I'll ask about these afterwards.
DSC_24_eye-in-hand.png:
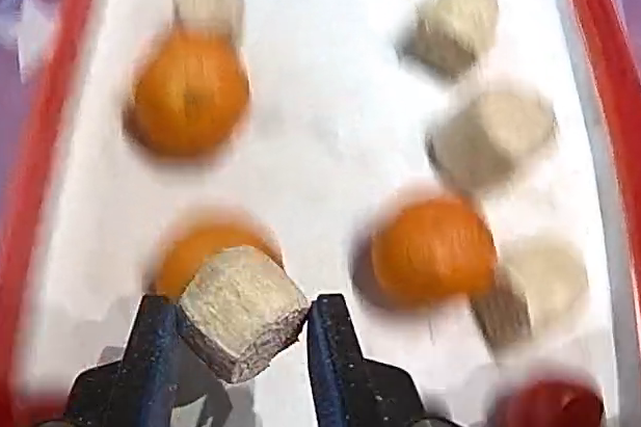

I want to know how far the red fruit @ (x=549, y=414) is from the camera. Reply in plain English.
The distance from the camera to the red fruit @ (x=549, y=414) is 0.151m.
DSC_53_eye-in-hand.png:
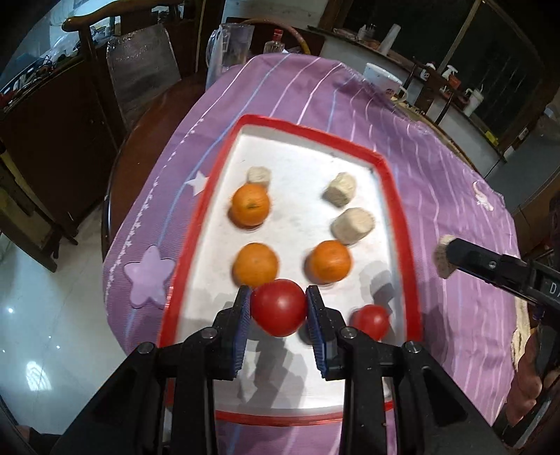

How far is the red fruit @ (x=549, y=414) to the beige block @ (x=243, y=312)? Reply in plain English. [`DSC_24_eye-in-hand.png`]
The distance from the red fruit @ (x=549, y=414) to the beige block @ (x=243, y=312) is 0.104m.
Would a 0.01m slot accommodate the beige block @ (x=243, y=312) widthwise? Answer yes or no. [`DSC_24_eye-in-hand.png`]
No
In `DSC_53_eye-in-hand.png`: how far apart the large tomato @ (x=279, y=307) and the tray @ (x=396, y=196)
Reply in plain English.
The large tomato @ (x=279, y=307) and the tray @ (x=396, y=196) sit about 0.208m from each other.
